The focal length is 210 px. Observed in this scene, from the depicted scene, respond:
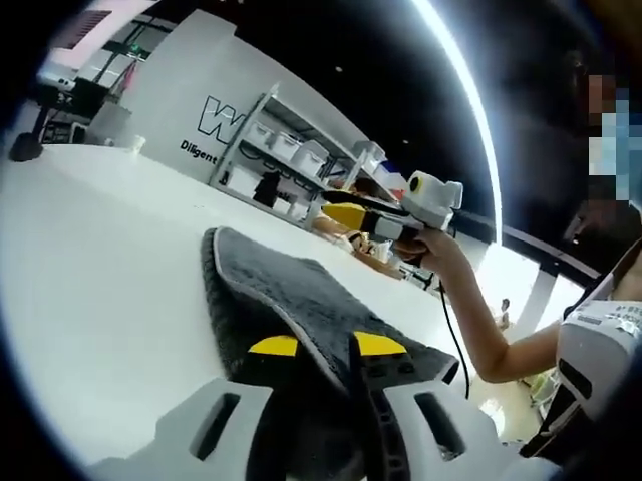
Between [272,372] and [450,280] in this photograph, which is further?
[450,280]

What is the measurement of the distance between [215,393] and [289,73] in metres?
3.360

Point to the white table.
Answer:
[110,272]

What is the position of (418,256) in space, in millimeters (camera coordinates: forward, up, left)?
(372, -31, -174)

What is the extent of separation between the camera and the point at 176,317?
0.136m

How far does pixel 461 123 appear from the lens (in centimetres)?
219.6

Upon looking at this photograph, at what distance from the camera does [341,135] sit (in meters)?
3.208

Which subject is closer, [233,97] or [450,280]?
[450,280]

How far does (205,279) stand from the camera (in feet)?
0.712

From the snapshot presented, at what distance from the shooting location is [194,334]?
0.431 feet

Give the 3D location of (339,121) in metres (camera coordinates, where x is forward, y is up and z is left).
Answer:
(3.091, 1.906, -0.228)

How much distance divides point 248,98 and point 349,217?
2.779 m

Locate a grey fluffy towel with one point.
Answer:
(300, 302)

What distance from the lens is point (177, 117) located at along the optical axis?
1.768 m

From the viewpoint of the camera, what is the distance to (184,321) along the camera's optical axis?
0.451 feet

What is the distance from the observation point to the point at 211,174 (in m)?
2.324

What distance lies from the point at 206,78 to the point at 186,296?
9.530 ft

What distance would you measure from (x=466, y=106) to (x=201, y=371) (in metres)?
3.070

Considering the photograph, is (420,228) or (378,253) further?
(378,253)
